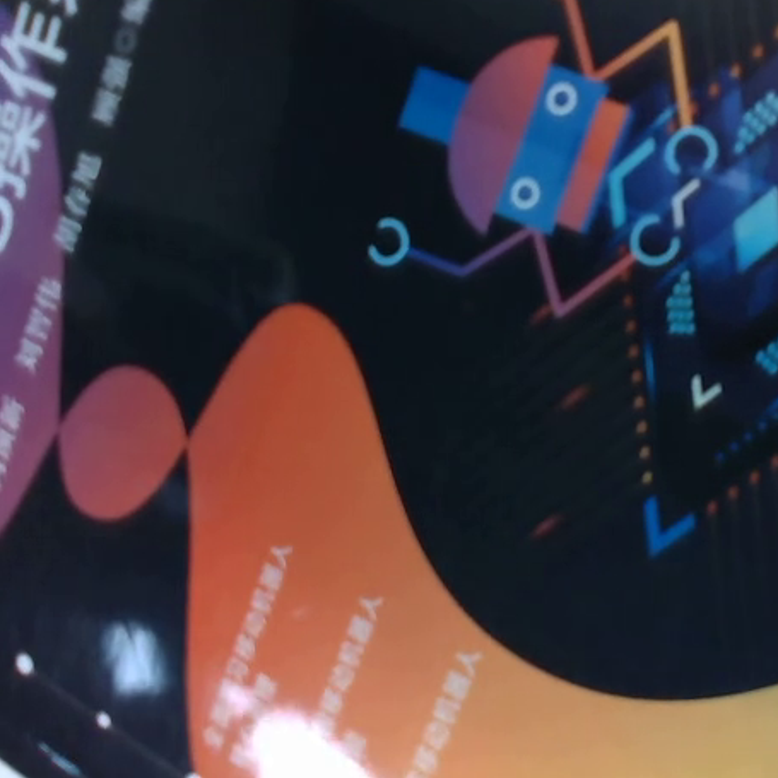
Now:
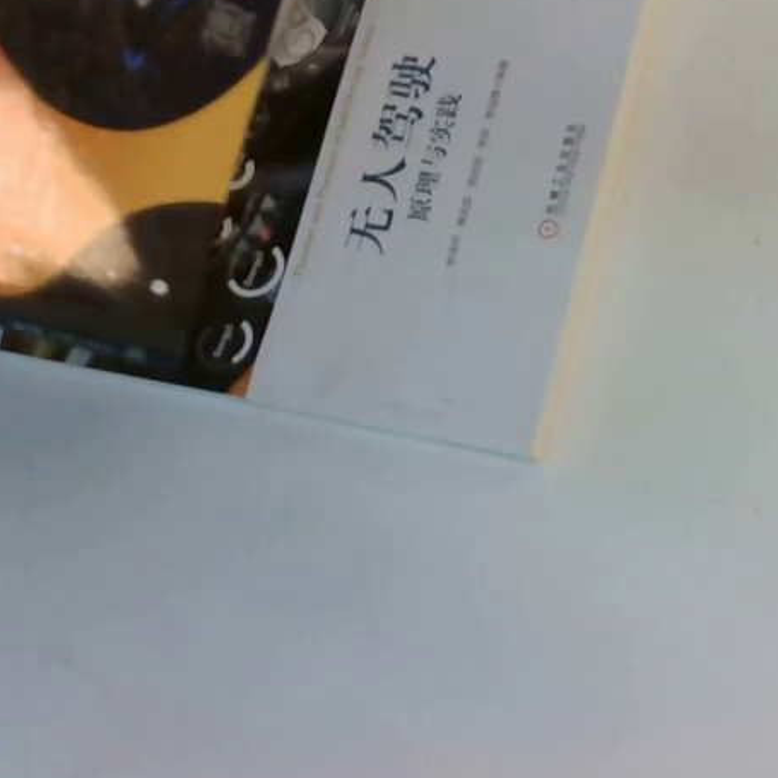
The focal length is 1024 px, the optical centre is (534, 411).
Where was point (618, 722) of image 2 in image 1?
out of view
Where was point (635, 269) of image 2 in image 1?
out of view
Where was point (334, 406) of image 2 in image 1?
out of view
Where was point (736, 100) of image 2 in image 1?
out of view
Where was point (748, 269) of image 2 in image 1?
out of view
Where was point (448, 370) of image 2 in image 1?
out of view
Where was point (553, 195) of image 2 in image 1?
out of view
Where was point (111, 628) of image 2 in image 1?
out of view
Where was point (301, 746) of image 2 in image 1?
out of view
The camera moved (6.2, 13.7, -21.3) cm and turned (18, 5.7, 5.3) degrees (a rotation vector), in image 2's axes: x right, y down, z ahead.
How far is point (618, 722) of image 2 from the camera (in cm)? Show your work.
In image 1: out of view, so can't triangulate
Depth ≈ 29.4 cm
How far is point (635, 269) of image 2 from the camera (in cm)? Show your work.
In image 1: out of view, so can't triangulate
Depth ≈ 33.0 cm
